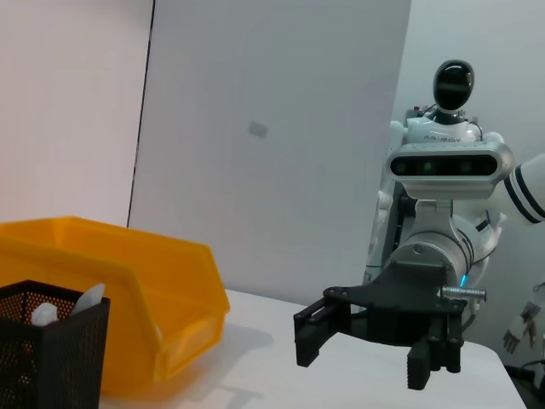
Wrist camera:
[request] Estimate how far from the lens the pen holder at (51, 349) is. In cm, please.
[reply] 31.1 centimetres
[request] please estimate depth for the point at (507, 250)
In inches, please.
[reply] 100.3 inches
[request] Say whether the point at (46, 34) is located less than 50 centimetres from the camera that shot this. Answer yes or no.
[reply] No
